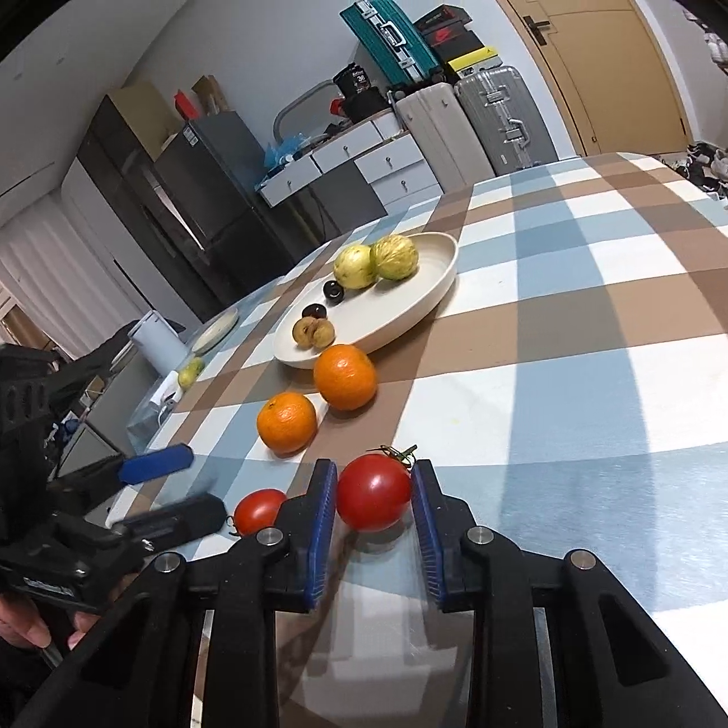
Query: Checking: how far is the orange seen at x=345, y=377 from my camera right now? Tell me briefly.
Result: Close to 207 millimeters.
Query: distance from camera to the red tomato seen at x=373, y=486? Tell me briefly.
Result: I'd say 122 millimeters.
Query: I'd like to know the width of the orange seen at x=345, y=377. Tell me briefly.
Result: Probably around 37 millimeters.
